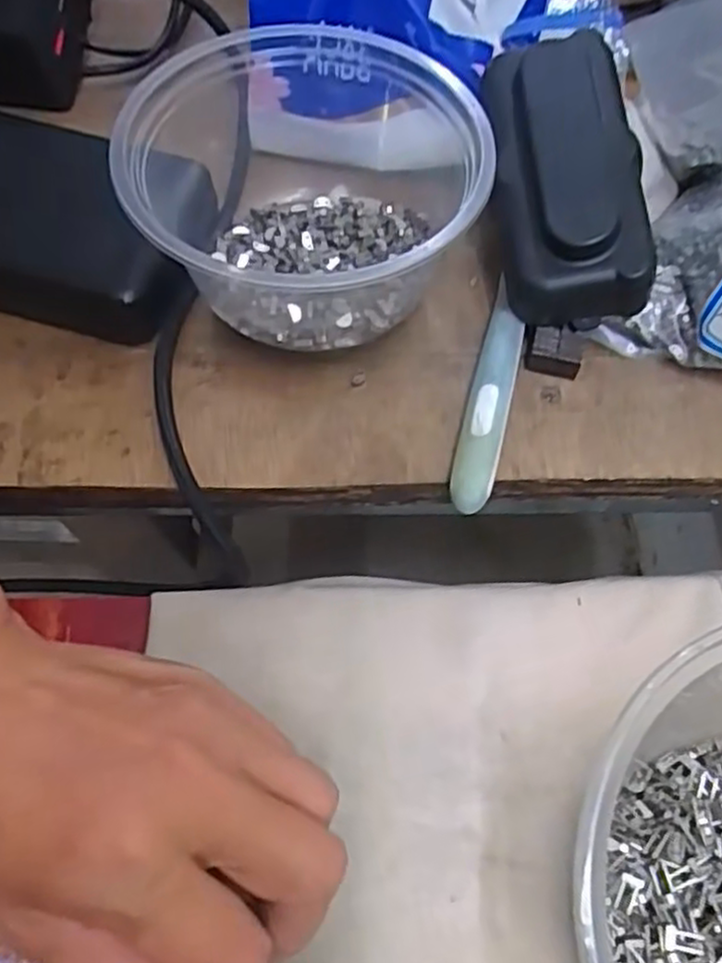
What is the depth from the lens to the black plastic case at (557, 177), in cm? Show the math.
Edge pixels: (550, 39), (588, 319)
Physical size parallel to the image plane ≈ 9.8 cm
Size in the image = √((588 − 550)² + (319 − 39)²) = 283 px
Focal length ≈ 740 px
Distance from the camera = focal length × physical size ÷ size in the image = 740 × 9.8 ÷ 283 = 25.6 cm
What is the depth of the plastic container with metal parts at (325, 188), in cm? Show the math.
Edge pixels: (109, 174), (495, 174)
Physical size parallel to the image plane ≈ 13.4 cm
Size in the image = 495 − 109 = 386 px
Distance from the camera = focal length × physical size ÷ size in the image = 740 × 13.4 ÷ 386 = 25.7 cm
